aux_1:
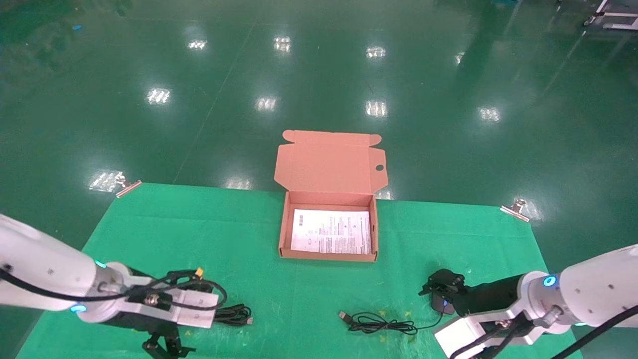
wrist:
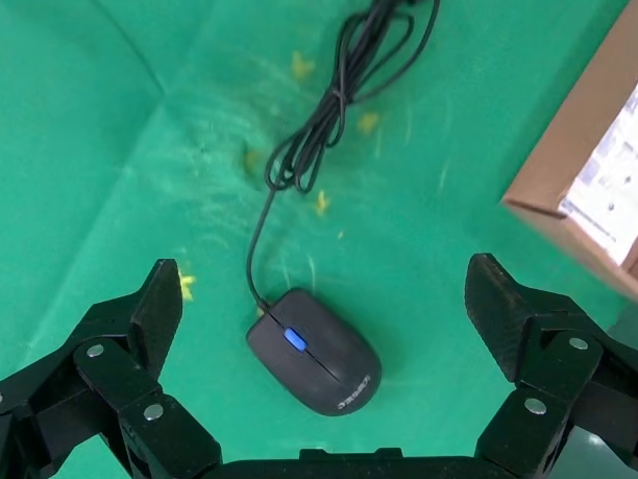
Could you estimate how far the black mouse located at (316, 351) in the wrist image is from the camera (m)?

approximately 0.309 metres

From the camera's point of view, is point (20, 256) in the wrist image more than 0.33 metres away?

no

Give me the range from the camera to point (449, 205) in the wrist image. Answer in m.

approximately 0.333 metres

